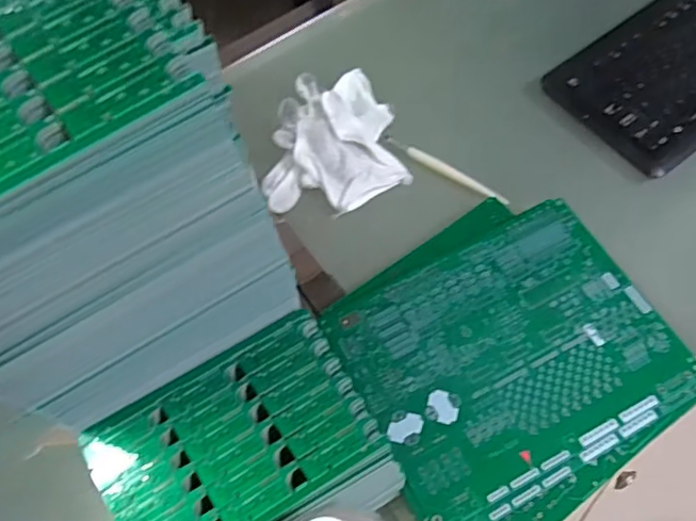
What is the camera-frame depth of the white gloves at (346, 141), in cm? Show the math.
Opposite edges: (263, 178), (413, 178)
Physical size across the line of sight ≈ 14.8 cm
Size in the image = 413 - 263 = 150 px
Focal length ≈ 610 px
Depth = focal length · physical size / size in the image = 610 · 14.8 / 150 = 60.2 cm
